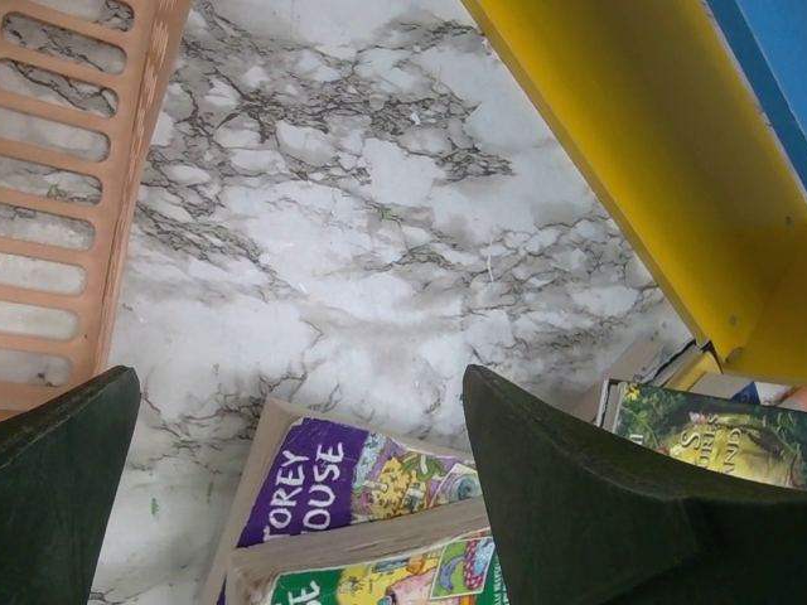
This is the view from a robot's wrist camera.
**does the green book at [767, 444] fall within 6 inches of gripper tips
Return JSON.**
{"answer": false}

